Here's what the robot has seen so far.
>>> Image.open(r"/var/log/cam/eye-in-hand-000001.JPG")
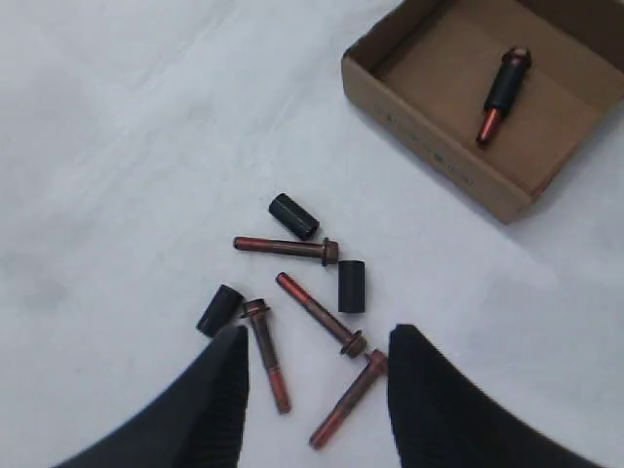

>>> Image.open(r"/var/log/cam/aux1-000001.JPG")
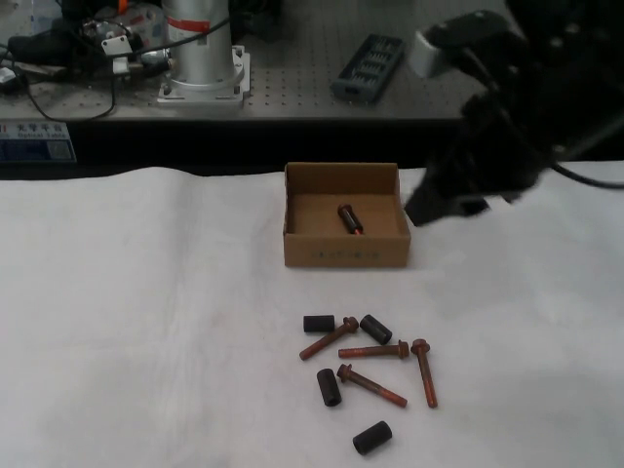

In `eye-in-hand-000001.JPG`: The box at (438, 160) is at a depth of 32.7 centimeters.
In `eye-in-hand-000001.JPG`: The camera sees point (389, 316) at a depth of 32.7 centimeters.
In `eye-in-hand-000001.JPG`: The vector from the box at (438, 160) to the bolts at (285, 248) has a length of 12.3 centimeters.
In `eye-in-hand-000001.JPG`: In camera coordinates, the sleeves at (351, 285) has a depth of 31.3 centimeters.
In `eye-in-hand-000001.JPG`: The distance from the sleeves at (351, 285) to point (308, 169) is 9.8 centimeters.
